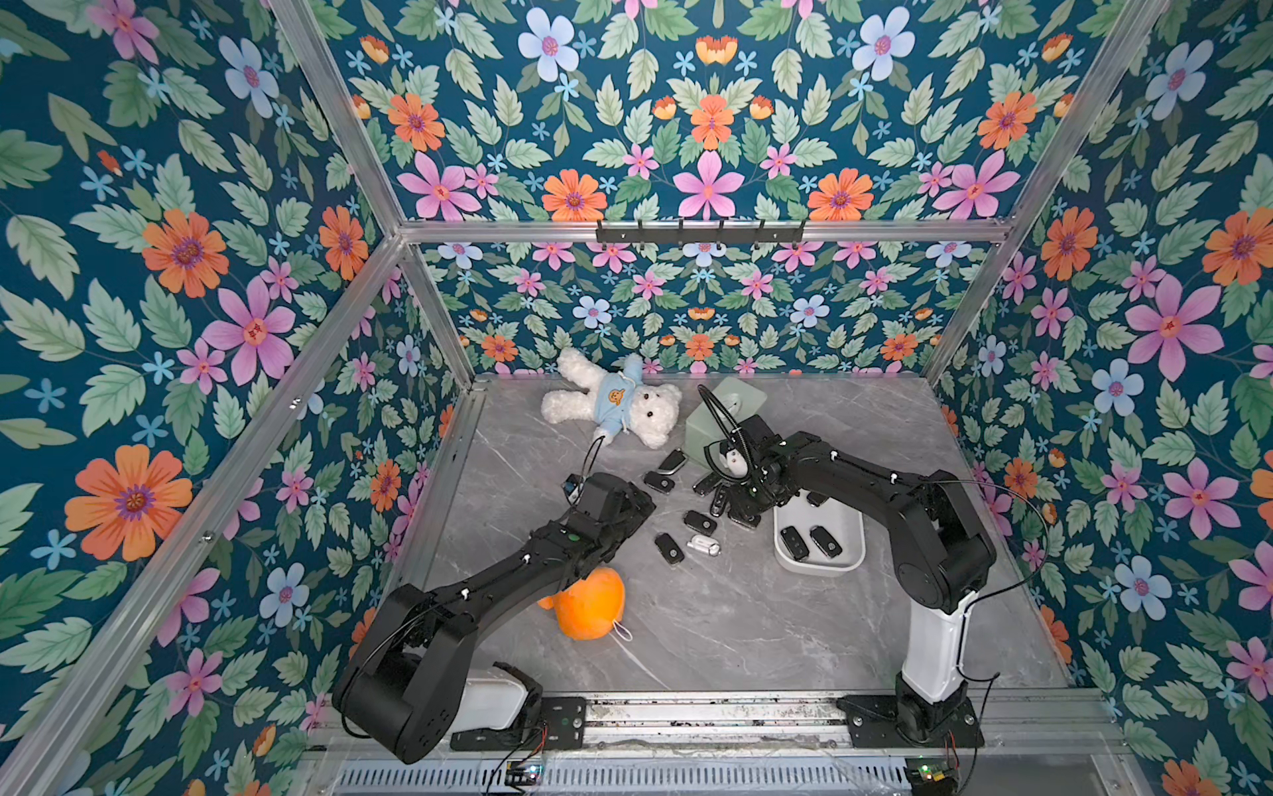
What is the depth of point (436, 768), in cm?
72.1
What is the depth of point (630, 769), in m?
0.72
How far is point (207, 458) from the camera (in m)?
0.59
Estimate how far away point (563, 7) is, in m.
0.69
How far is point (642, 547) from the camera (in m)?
0.95
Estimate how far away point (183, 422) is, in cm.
56.3
